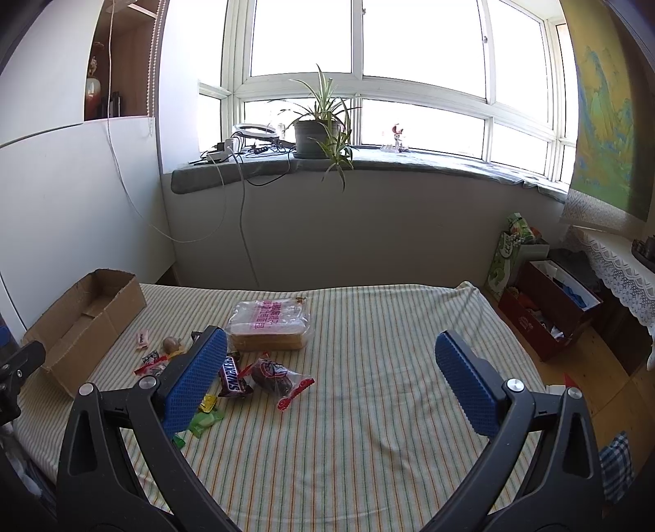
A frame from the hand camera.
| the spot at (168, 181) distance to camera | 67 centimeters |
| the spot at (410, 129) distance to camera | 131 centimeters |
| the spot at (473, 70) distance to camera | 109 centimeters |
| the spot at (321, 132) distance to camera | 65 centimeters |
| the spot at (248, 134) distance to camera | 103 centimeters |
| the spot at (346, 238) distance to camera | 76 centimeters |
